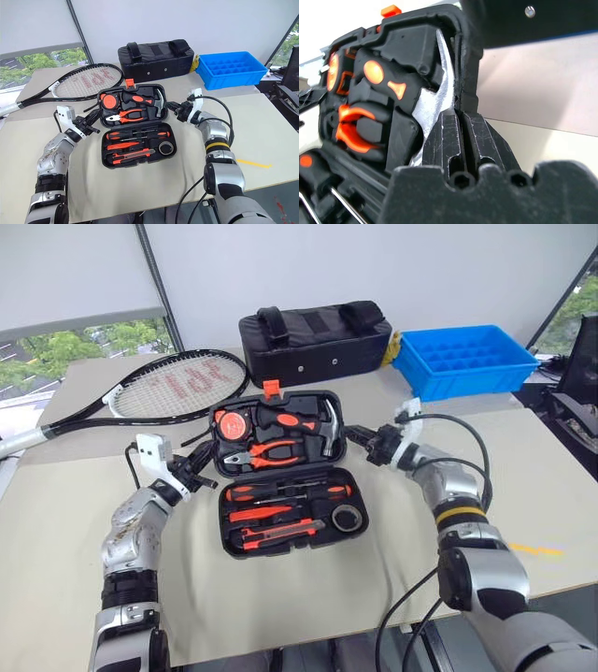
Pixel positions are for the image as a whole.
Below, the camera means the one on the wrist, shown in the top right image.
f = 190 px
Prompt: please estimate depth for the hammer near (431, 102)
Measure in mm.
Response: 117 millimetres.

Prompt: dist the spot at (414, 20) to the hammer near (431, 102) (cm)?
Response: 6.0 centimetres.

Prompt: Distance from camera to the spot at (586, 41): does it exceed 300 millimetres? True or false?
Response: False.

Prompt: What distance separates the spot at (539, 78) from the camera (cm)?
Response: 21.0 centimetres.

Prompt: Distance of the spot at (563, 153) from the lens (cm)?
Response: 13.7 centimetres.

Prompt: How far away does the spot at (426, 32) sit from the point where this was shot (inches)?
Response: 4.9 inches.

